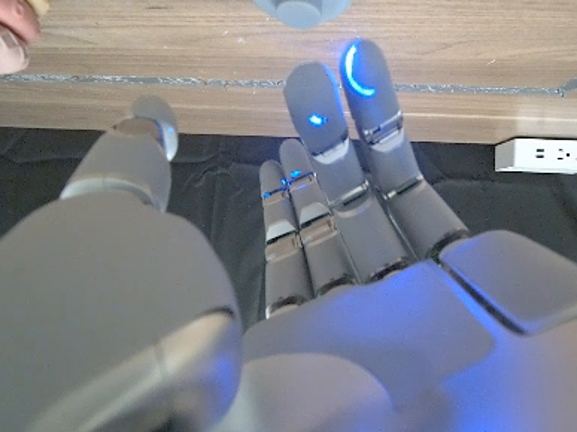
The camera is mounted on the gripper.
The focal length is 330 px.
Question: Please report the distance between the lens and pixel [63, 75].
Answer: Around 391 millimeters.

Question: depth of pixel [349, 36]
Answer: Close to 248 millimeters.

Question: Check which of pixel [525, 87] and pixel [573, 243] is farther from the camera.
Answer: Pixel [573, 243] is more distant.

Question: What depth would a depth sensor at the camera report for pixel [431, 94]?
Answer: That's 348 millimeters.

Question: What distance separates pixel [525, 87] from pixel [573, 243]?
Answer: They're about 386 millimeters apart.

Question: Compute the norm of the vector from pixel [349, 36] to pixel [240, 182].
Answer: That's roughly 413 millimeters.

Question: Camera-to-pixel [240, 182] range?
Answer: The camera is 634 millimeters from pixel [240, 182].

